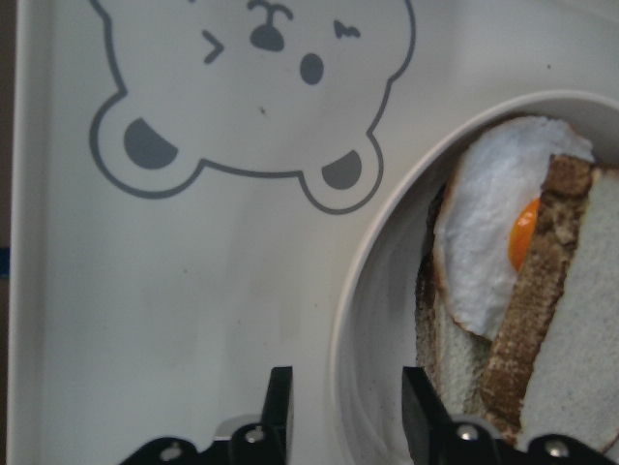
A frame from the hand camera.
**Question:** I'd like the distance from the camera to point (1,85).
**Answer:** ~13 centimeters

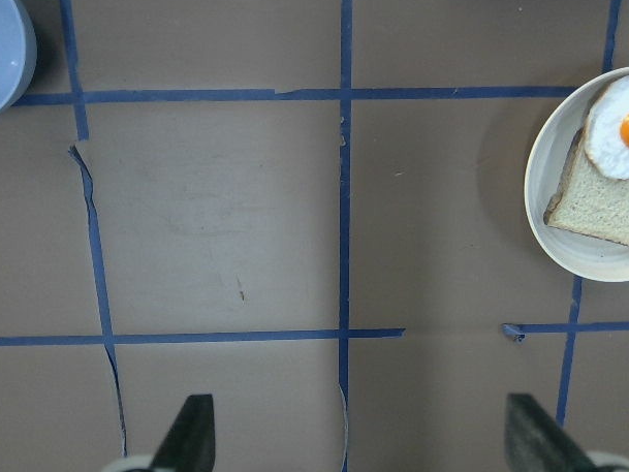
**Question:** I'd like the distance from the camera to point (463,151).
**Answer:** ~45 centimeters

